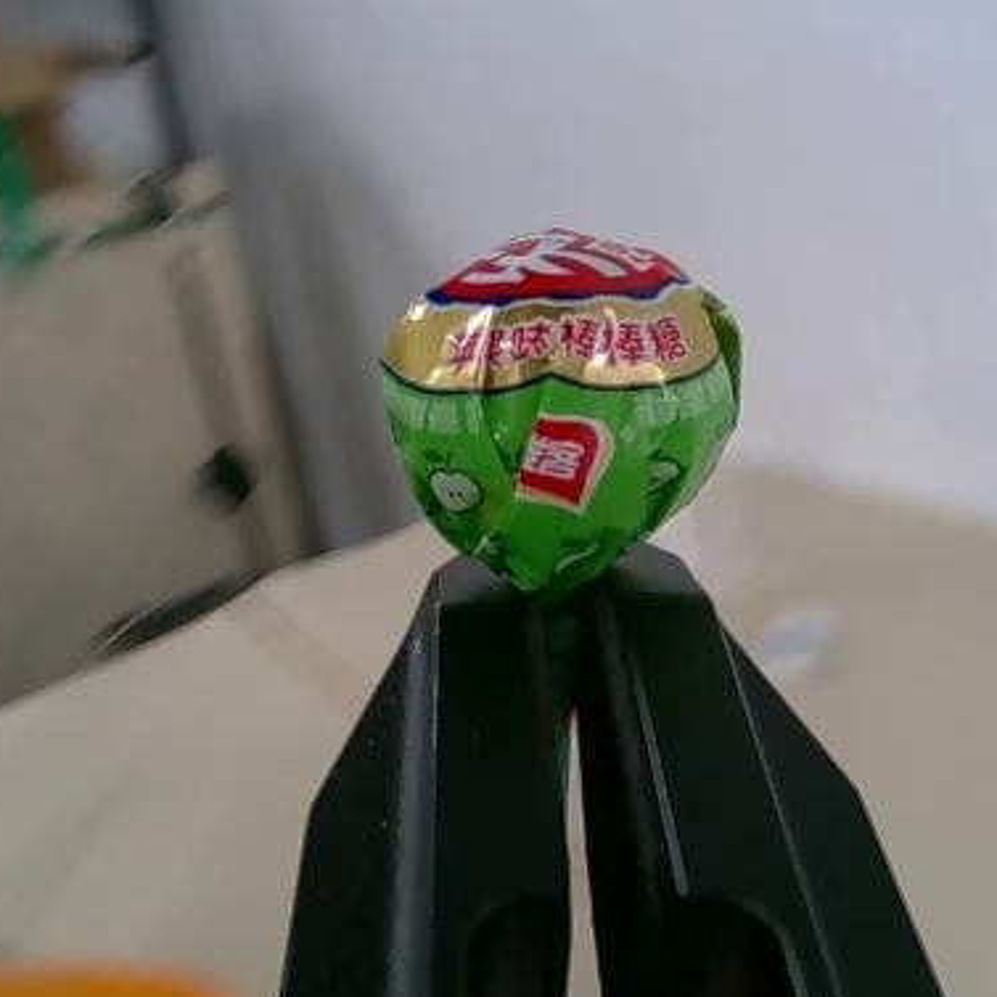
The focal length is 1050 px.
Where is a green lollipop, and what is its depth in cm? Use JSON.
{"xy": [561, 411], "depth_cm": 7.3}
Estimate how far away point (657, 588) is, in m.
0.078
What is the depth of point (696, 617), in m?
0.075
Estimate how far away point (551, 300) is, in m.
0.077
